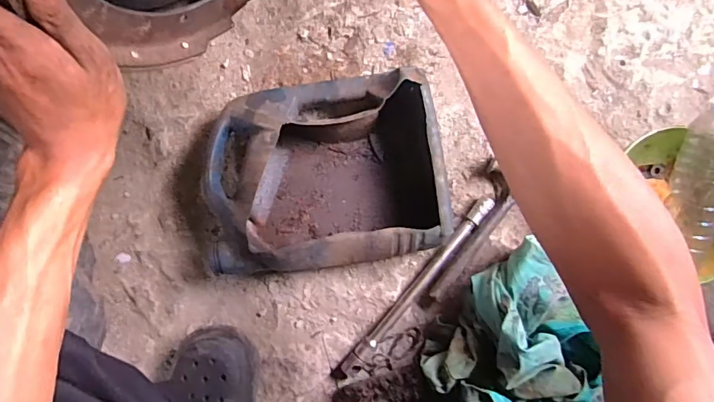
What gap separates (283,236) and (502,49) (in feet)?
1.427

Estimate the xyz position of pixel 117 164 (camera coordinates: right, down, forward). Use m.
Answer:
(-0.346, -0.053, 0.689)

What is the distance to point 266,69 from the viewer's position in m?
0.690

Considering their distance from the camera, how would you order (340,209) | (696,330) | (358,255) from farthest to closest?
(340,209) → (358,255) → (696,330)

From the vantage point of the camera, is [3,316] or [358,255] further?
[358,255]

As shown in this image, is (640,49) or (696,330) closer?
(696,330)

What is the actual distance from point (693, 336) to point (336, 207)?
0.463m

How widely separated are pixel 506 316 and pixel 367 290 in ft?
0.650

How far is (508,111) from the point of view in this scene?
309mm

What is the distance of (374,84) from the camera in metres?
0.625

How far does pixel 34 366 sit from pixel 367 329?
43.9 centimetres

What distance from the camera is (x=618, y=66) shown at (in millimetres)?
681

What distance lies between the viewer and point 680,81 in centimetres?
68.2

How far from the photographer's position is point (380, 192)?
26.60 inches

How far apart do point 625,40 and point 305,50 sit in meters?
0.458

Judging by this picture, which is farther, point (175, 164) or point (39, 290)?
point (175, 164)

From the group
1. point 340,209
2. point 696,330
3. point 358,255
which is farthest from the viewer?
point 340,209

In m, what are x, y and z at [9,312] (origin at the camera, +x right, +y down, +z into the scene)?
(-0.200, 0.064, 0.274)

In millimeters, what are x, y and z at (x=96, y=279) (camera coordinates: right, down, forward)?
(-369, 111, 674)

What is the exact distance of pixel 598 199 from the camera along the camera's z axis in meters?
0.284

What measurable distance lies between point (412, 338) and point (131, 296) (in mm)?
399

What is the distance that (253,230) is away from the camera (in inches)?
25.86

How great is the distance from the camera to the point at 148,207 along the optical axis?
0.683 m
